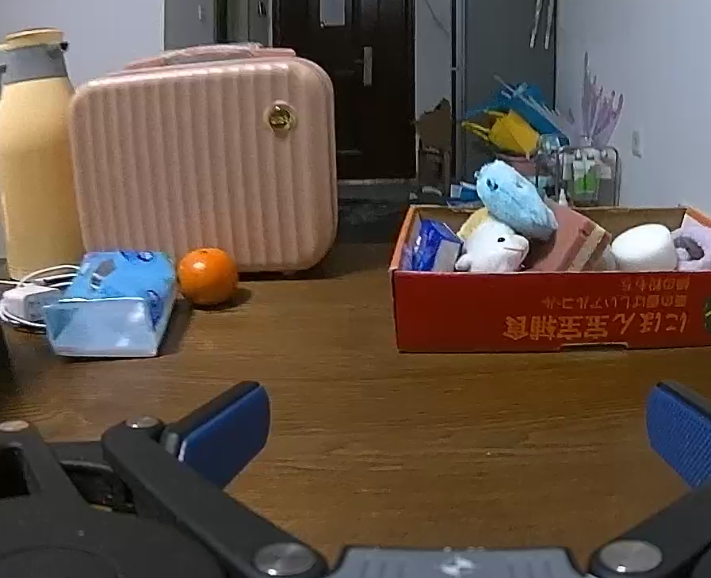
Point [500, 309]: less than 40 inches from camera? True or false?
True.
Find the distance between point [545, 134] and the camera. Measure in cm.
253.0 centimeters.
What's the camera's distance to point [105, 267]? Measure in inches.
21.2 inches.
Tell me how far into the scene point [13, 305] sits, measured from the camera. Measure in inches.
21.5 inches.
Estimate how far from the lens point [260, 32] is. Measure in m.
4.308 meters.
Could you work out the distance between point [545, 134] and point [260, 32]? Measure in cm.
273.9 centimeters.
